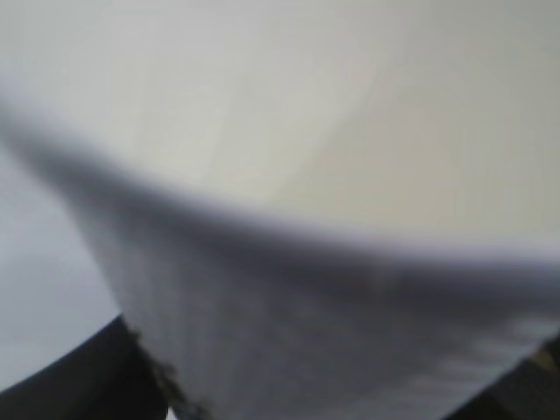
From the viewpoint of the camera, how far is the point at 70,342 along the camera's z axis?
311 mm

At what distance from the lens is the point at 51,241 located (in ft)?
1.236

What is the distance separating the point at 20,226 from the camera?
0.382m

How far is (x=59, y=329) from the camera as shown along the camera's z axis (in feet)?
1.038

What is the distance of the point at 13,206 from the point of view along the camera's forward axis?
15.74 inches

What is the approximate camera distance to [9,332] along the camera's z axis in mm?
307

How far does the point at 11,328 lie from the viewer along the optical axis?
0.310 metres
